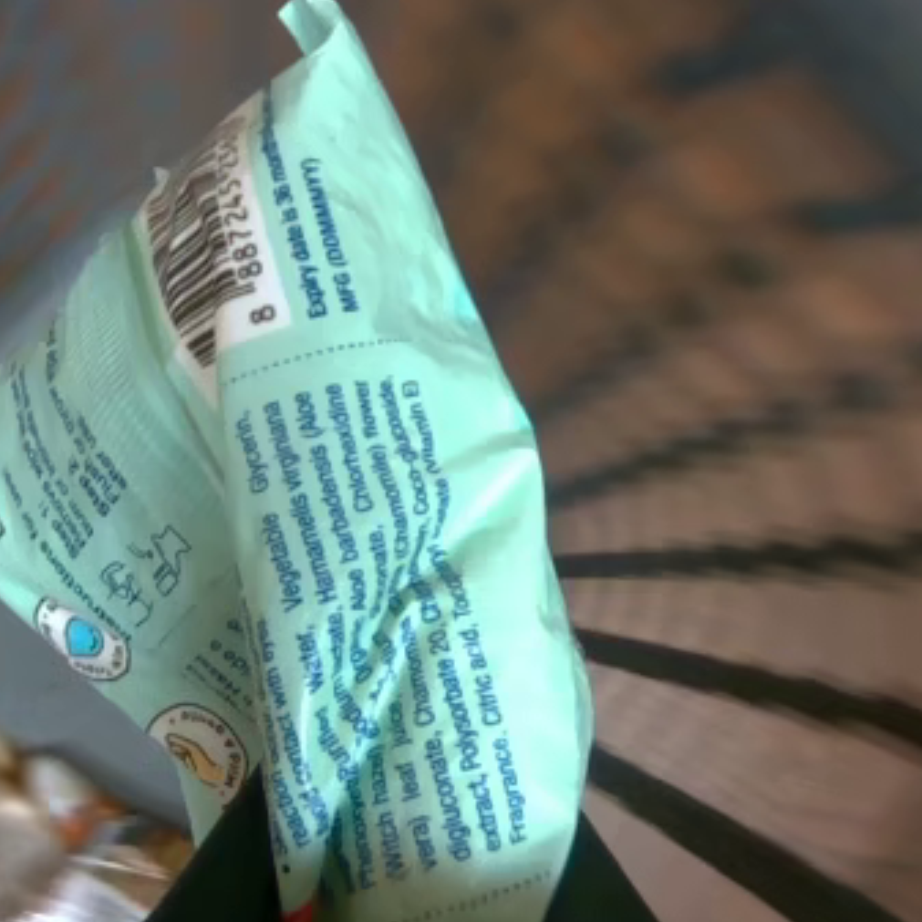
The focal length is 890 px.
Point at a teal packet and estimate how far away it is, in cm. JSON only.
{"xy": [255, 417], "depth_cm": 7.6}
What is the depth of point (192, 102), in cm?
28.7
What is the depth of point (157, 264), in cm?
8.5
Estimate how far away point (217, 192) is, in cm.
8.2
